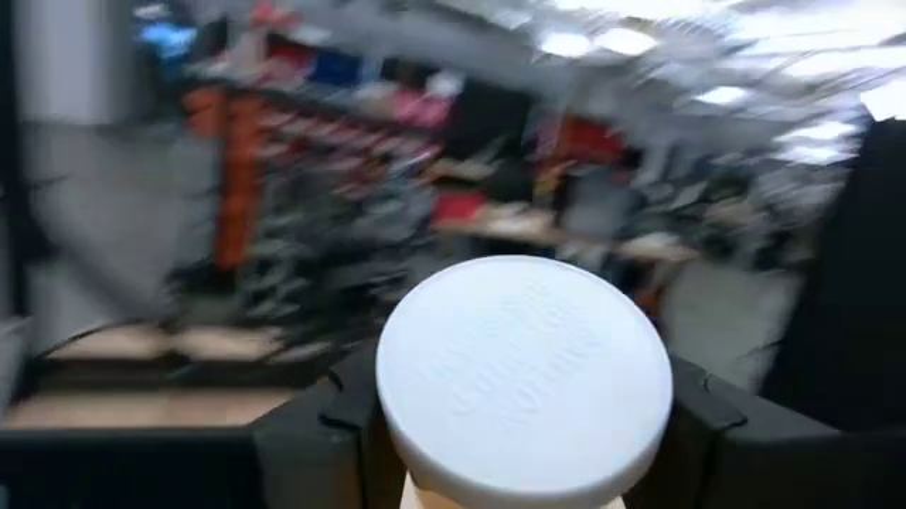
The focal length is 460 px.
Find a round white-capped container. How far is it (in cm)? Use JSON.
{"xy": [527, 383], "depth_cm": 6.9}
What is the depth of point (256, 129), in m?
2.08
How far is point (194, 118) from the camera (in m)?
2.08
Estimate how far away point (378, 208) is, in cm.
215.2
